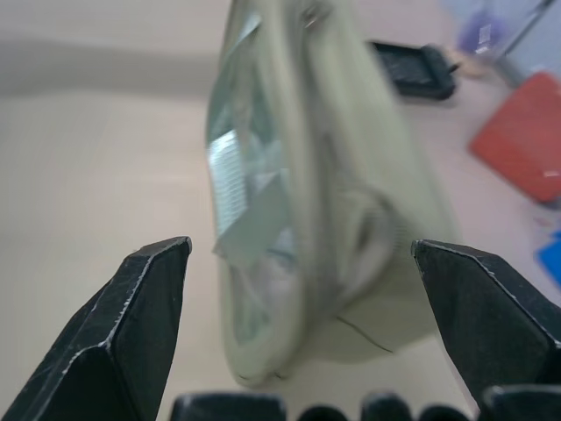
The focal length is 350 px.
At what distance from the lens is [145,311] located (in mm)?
68

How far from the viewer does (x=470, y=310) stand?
0.250ft

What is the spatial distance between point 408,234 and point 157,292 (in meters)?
0.076

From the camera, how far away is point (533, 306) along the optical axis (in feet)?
0.207

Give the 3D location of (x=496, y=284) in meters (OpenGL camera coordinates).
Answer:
(0.044, -0.015, -0.069)

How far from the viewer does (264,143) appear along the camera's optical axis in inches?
7.22

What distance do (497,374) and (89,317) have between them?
7.8cm

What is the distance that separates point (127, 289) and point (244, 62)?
175 millimetres

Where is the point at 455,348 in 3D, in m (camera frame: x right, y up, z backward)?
(0.042, -0.033, -0.081)

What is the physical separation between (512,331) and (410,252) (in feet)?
0.151

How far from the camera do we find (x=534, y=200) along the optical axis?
0.436 meters

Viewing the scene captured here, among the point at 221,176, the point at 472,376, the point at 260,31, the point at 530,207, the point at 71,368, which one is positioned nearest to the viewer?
the point at 71,368

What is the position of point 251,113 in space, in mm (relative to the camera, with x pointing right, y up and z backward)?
(-15, 56, -201)

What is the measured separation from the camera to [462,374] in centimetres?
7.8

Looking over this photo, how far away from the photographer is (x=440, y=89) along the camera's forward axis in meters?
0.492

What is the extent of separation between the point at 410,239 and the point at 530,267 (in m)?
0.354

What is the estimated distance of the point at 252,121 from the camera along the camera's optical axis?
20.1 cm

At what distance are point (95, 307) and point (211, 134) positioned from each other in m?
0.240

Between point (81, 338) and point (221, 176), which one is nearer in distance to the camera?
point (81, 338)

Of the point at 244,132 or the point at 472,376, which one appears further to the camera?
the point at 244,132

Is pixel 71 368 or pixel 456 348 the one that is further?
pixel 456 348

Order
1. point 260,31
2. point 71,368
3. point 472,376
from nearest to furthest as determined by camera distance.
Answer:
point 71,368, point 472,376, point 260,31

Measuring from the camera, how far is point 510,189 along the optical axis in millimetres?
443
